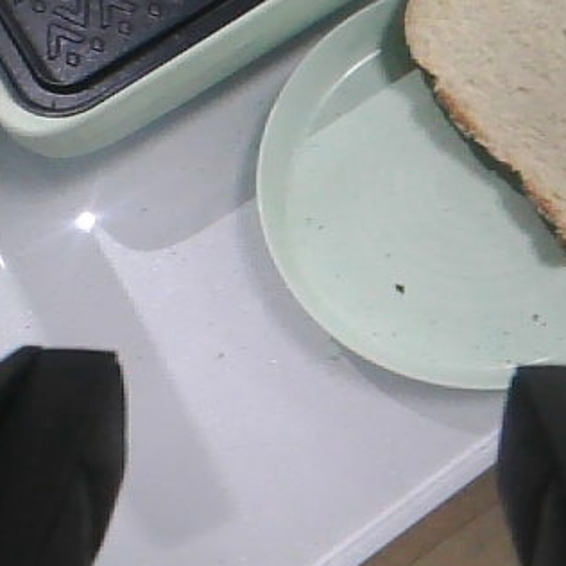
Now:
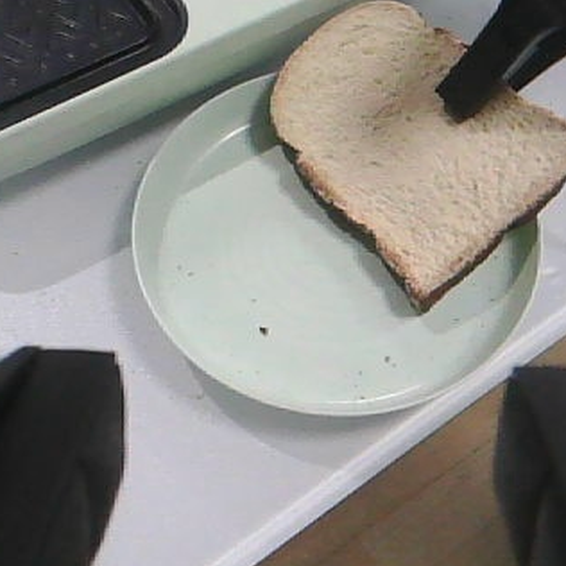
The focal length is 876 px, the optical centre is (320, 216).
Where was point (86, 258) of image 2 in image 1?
[215, 211]
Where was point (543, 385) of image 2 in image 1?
on the gripper
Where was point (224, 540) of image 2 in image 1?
[371, 510]
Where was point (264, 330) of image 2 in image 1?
[400, 288]
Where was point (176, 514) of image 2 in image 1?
[320, 484]
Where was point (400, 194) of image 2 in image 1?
[550, 128]
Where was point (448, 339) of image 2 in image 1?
out of view
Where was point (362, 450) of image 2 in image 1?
hidden
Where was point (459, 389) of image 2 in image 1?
out of view
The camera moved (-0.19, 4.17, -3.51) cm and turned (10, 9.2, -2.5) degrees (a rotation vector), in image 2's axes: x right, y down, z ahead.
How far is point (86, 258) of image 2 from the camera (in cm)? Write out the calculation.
In image 1: (215, 211)
Lens distortion: small
Without the rotation = (215, 211) rotated by (-10, -9.2, 2.5) degrees = (62, 360)
Shift in y = 360 − 258 = 102 px
Pixels from centre = 360 − 216 = 144 px
Depth = (focal length × move down − pixels from centre × move ahead) ÷ shift = (876 × 4.17 − 144 × (-3.51)) ÷ 102 = (3652.92 − (-505.44)) ÷ 102 = 4158.36 ÷ 102 = 40.8 cm
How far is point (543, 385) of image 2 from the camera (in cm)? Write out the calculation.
In image 1: it moves with the camera, so can't triangulate
Depth by eye ≈ 10.5 cm
